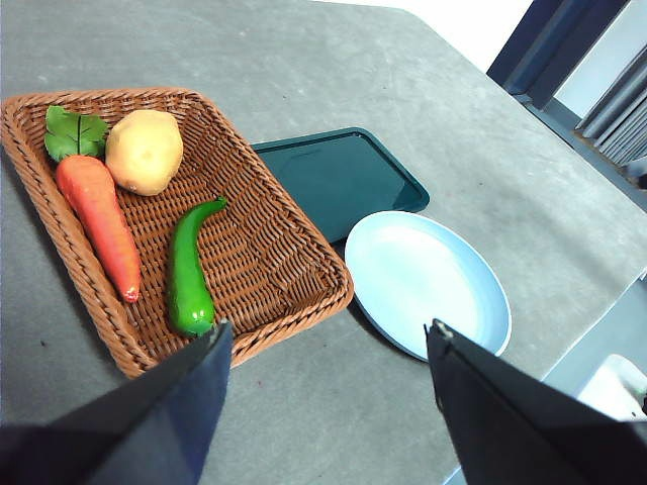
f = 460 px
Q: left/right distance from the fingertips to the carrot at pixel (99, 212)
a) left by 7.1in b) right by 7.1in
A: a
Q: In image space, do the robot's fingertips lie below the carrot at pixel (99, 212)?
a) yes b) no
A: a
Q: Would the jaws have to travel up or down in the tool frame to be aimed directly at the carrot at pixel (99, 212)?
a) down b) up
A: a
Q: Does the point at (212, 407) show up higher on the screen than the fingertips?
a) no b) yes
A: a
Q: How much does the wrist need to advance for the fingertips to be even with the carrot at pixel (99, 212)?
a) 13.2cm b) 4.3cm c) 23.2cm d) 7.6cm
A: c
